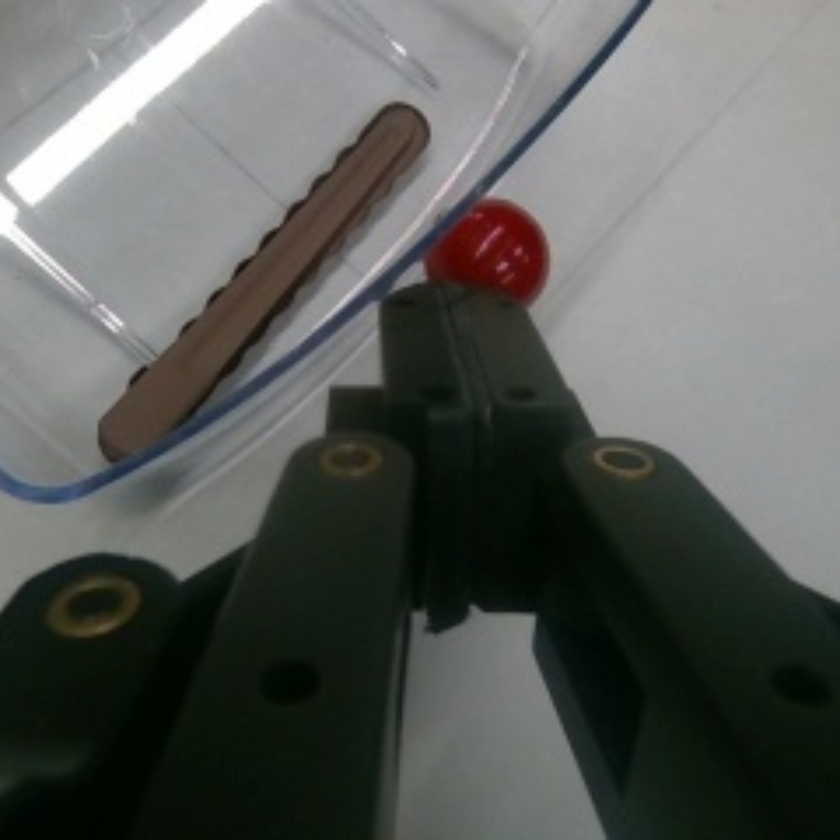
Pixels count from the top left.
brown wavy-edged strip position in the image: 264,278
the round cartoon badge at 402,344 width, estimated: Not in view
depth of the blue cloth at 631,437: No blue cloth in view
